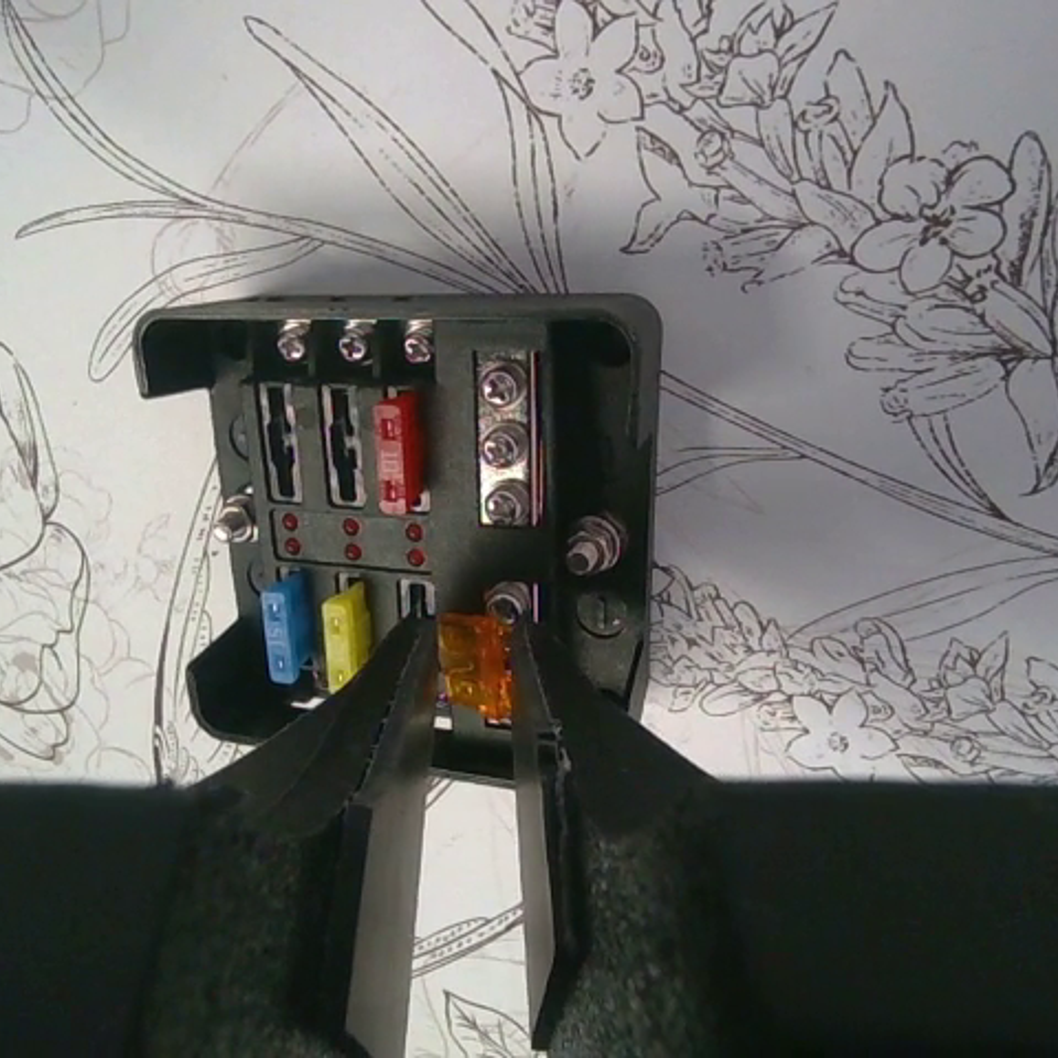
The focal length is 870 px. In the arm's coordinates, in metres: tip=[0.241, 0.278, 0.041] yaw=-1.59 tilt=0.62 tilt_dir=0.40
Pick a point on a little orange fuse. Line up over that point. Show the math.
Little orange fuse: pixel (472, 649)
Going straight down, the gripper lands at: (459, 627)
Offset right in the picture ≈ 0.002 m
Offset up in the picture ≈ -0.004 m
Picture right, in the arm's axes = (cos(yaw), sin(yaw)) = (cos(-1.59), sin(-1.59)) = (-0.019, -1.000)
Picture up, in the arm's axes = (-sin(yaw), cos(yaw)) = (1.000, -0.019)
Move = offset right · picture right + offset up · picture up = 0.002 · (-0.019, -1.000) + (-0.004) · (1.000, -0.019) = (-0.004, -0.002) m
New position = tip + move = (0.241, 0.278) + (-0.004, -0.002) = (0.237, 0.276) m
Length of the move = √((-0.004)² + (-0.002)²) = 0.004 m
Lined up before the move (within 0.02 m)? 0.004 < 0.02, so yes
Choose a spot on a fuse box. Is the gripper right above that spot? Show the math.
Fuse box: pixel (439, 457)
Going straight down, the gripper lands at: (459, 627)
Offset right in the picture ≈ -0.004 m
Offset up in the picture ≈ 0.030 m
Picture right, in the arm's axes = (cos(yaw), sin(yaw)) = (cos(-1.59), sin(-1.59)) = (-0.019, -1.000)
Picture up, in the arm's axes = (-sin(yaw), cos(yaw)) = (1.000, -0.019)
Move = offset right · picture right + offset up · picture up = -0.004 · (-0.019, -1.000) + 0.030 · (1.000, -0.019) = (0.030, 0.003) m
New position = tip + move = (0.241, 0.278) + (0.030, 0.003) = (0.271, 0.281) m
Length of the move = √(0.030² + 0.003²) = 0.030 m
Lined up (within 0.02 m)? 0.030 ≥ 0.02, so no
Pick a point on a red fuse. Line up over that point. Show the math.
Red fuse: pixel (395, 417)
Going straight down, the gripper lands at: (459, 627)
Offset right in the picture ≈ -0.009 m
Offset up in the picture ≈ 0.038 m
Picture right, in the arm's axes = (cos(yaw), sin(yaw)) = (cos(-1.59), sin(-1.59)) = (-0.019, -1.000)
Picture up, in the arm's axes = (-sin(yaw), cos(yaw)) = (1.000, -0.019)
Move = offset right · picture right + offset up · picture up = -0.009 · (-0.019, -1.000) + 0.038 · (1.000, -0.019) = (0.038, 0.008) m
New position = tip + move = (0.241, 0.278) + (0.038, 0.008) = (0.279, 0.286) m
Length of the move = √(0.038² + 0.008²) = 0.039 m
Lined up before the move (within 0.02 m)? 0.039 ≥ 0.02, so no
